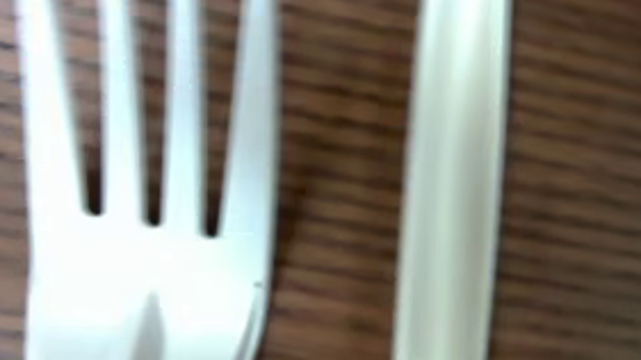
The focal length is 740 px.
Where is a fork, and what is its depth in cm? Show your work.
Position in the image: (149, 290)
Opposite edges: (31, 266), (270, 257)
Apparent span = sqrt((270 - 31)^2 + (266 - 257)^2) = 239 px
Real span ≈ 2.7 cm
Distance = focal length * real span / apparent span = 740 * 2.7 / 239 = 8.4 cm
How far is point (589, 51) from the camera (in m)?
0.086
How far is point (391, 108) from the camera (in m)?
0.086
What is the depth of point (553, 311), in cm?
9.4
